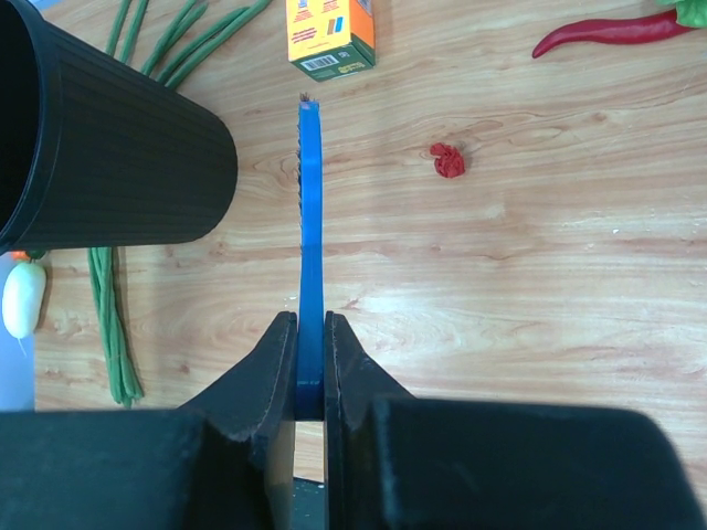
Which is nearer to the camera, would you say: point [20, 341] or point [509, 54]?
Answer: point [509, 54]
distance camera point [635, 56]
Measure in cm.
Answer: 42.4
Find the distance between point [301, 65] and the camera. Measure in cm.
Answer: 49.4
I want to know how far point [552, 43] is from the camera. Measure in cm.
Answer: 43.8
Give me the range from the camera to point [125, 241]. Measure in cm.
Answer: 49.7
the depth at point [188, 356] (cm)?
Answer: 62.1
